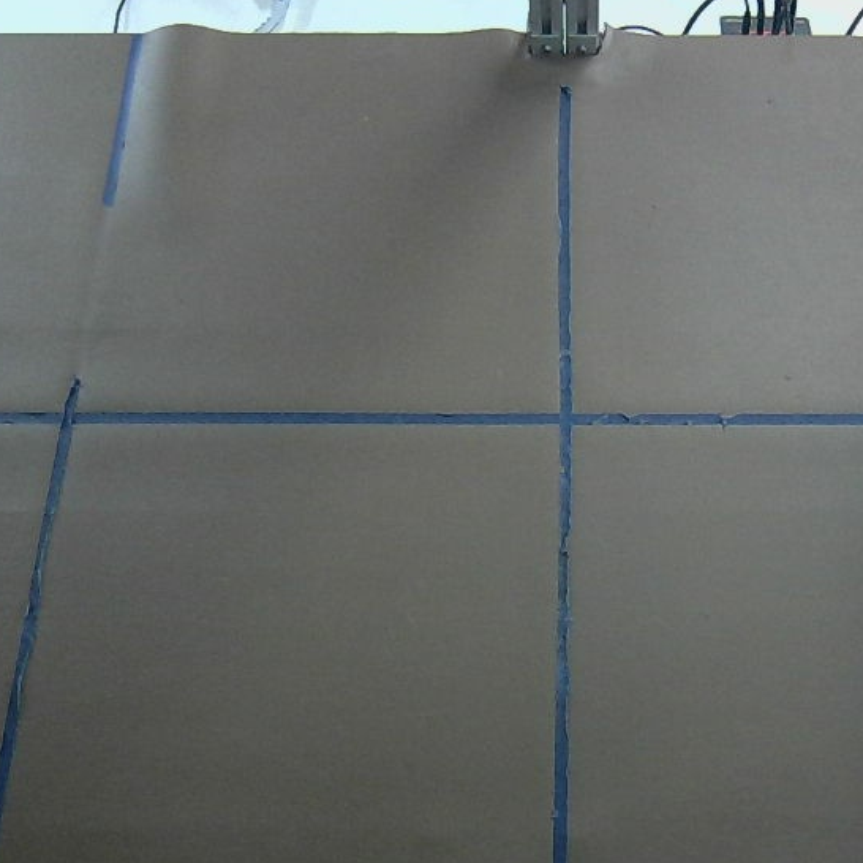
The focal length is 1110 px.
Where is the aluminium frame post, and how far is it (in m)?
(563, 18), 0.993 m
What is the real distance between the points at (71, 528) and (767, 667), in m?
0.546
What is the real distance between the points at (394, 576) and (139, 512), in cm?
20.8
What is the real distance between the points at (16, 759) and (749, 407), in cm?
61.4
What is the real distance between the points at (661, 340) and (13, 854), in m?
0.623
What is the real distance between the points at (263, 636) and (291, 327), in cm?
26.9
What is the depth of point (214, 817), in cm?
78.6
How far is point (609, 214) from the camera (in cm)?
97.1
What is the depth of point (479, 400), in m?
0.901
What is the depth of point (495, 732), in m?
0.806
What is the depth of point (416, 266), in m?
0.946
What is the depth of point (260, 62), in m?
1.024
